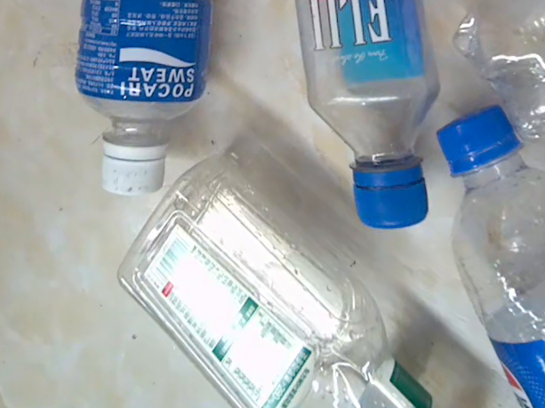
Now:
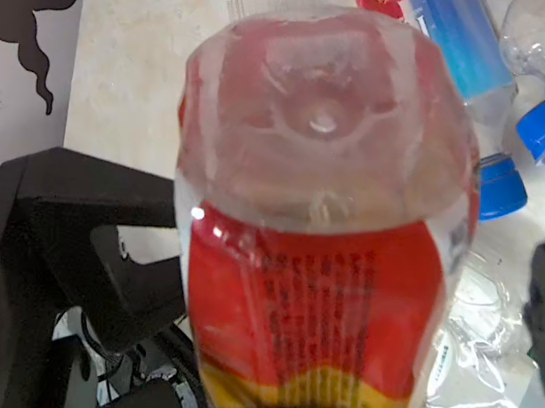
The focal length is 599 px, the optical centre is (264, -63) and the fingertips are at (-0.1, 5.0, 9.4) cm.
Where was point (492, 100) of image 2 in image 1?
[419, 95]
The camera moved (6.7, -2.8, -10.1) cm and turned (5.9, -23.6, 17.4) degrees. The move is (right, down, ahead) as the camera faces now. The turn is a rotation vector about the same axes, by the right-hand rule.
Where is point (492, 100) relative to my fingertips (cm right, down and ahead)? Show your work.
Same point in image 1: (419, 95)
Lens distortion: small
Corrected for the turn = (419, 95) rotated by (-5.9, 23.6, -17.4) degrees = (811, 98)
Disparity in x = 811 - 492 = 319 px
Pixels from centre = 811 - 264 = 547 px
Depth = (focal length * move right - pixels from centre * move ahead) / disparity = (599 * 6.7 - 547 * (-10.1)) / 319 = (4013.3 - (-5524.7)) / 319 = 9538 / 319 = 29.9 cm
Right of the camera ~ 11.5 cm
Down from the camera ~ 7.6 cm
From the fingertips = (right, down, depth) - fingertips = (11.5, 7.6, 29.9) - (-0.1, 5.0, 9.4) = (11.6, 2.6, 20.5) cm
Between the fingers? no
